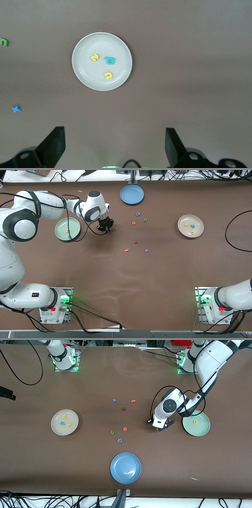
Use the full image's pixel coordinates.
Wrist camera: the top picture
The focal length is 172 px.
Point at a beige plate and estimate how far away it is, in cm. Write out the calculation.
Pixel: (101, 61)
Edges: (72, 54), (131, 68)
Span in the image = sqrt((131 - 72)^2 + (68 - 54)^2) = 61 px
Physical span ≈ 19.9 cm
Distance from the camera = focal length * physical span / span in the image = 172 * 19.9 / 61 = 56.1 cm
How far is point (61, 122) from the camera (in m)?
0.660
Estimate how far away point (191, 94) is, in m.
0.607
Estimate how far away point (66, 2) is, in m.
0.543
